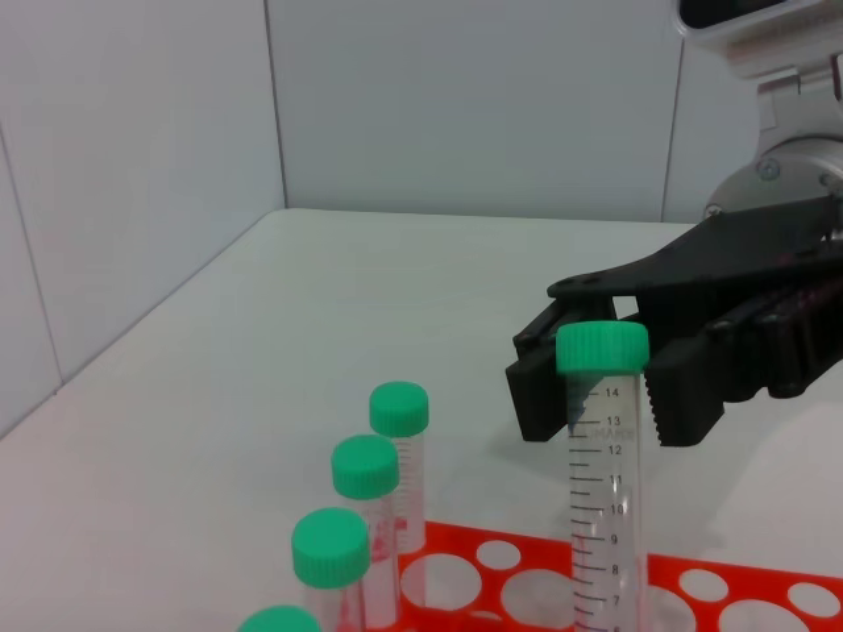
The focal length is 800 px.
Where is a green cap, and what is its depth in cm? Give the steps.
Pixel: (332, 536)
Edge pixels: (327, 508), (333, 587)
Span in pixels = sqrt((333 - 327)^2 + (587 - 508)^2) = 79 px
Actual span ≈ 2.2 cm
Depth = focal length * actual span / span in pixels = 800 * 2.2 / 79 = 22.3 cm
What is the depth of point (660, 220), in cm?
76.8
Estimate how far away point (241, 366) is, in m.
0.526
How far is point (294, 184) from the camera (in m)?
0.811
